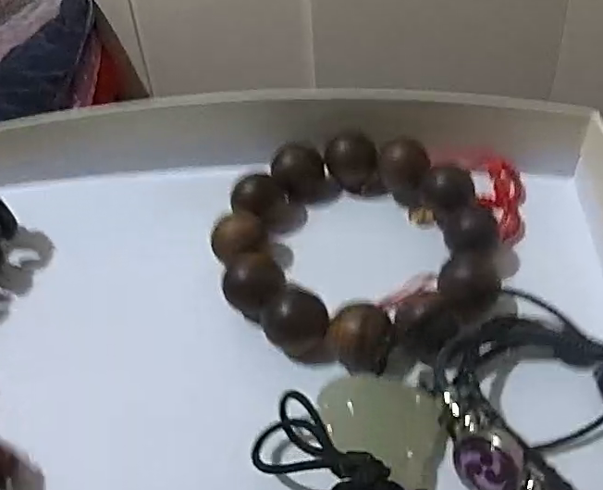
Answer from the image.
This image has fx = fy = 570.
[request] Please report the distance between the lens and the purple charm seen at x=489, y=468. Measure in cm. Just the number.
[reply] 12.3
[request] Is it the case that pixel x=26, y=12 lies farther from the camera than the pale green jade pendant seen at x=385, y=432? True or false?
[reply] True.
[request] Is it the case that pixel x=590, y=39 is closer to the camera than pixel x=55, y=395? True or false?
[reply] False.
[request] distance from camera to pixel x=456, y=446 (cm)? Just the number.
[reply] 13.1
